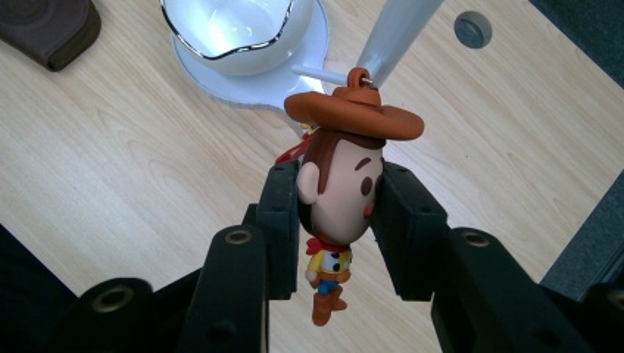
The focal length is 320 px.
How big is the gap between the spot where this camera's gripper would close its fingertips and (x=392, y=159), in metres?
0.258

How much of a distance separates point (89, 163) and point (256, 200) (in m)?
0.173

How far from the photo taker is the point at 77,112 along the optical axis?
326 mm

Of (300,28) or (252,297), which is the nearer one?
(252,297)

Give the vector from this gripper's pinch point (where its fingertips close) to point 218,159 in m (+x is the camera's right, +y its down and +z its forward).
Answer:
(-0.106, -0.027, 0.223)

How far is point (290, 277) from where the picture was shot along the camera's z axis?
0.082 m

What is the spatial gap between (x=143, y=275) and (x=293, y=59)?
270 millimetres

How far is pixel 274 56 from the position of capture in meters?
0.279

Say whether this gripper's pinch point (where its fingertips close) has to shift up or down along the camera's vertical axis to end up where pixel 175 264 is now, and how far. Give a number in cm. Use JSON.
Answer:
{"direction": "down", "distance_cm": 7.8}

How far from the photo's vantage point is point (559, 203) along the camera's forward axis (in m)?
0.372

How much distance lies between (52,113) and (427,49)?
41.5 centimetres

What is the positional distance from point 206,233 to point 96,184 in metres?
0.121

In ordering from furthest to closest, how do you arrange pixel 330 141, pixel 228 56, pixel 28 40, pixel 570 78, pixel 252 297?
pixel 570 78 → pixel 28 40 → pixel 228 56 → pixel 330 141 → pixel 252 297

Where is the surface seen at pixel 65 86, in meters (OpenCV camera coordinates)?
(-0.254, -0.095, 0.328)

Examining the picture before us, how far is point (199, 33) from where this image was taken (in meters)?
0.316

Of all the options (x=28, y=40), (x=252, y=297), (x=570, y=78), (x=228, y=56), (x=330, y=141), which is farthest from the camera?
(x=570, y=78)

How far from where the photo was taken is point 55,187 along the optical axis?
31.5cm

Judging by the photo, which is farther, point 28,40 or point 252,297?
point 28,40

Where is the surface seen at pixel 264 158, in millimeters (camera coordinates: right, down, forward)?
(-49, -21, 340)

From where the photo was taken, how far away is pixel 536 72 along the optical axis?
38.9 cm

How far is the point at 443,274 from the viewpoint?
0.240ft

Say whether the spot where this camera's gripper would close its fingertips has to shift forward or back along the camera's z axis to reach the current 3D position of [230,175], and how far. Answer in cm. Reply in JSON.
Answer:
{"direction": "forward", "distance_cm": 22.2}

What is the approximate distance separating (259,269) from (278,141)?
0.943 ft

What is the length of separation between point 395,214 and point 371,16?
1.161ft

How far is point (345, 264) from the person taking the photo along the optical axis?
97 millimetres

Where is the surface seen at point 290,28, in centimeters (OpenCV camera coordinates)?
(-1.6, -12.3, 26.2)

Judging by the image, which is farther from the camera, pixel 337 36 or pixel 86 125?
pixel 337 36
